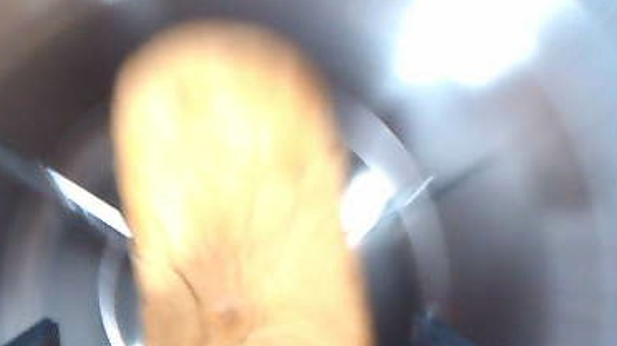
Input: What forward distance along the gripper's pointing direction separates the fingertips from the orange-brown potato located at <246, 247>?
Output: About 2.0 centimeters.
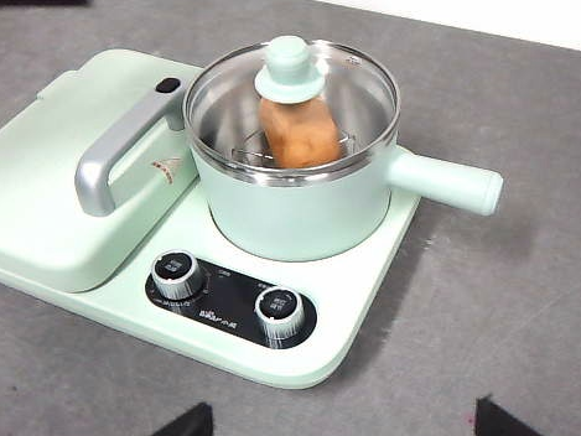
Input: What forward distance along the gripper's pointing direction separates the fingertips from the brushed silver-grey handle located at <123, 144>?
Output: About 31.2 centimeters.
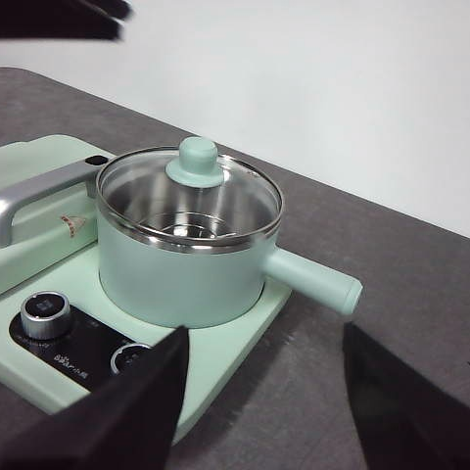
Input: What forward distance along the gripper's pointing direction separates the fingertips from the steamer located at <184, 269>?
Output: About 19.2 centimeters.
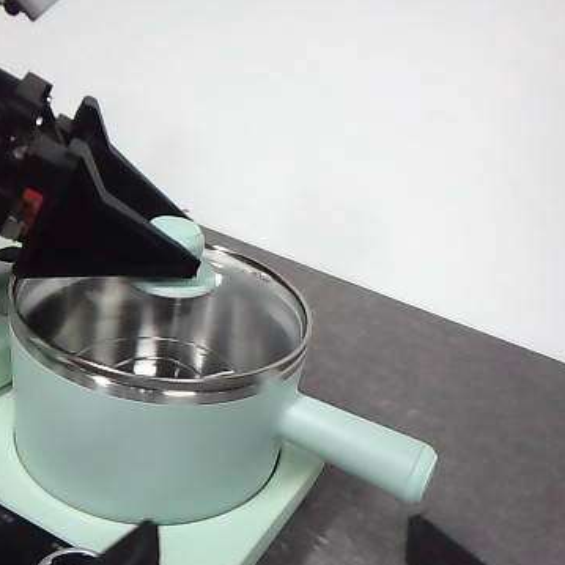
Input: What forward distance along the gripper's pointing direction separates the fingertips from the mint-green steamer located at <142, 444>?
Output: About 19.4 centimeters.
